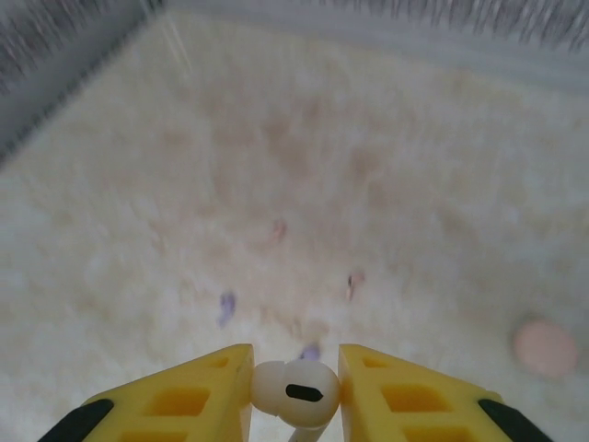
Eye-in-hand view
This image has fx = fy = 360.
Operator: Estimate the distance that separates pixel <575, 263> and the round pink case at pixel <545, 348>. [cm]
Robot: Roughly 10.9 cm.
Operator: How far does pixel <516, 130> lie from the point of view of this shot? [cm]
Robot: Roughly 45.5 cm.
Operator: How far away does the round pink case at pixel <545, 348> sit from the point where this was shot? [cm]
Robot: Roughly 31.6 cm.
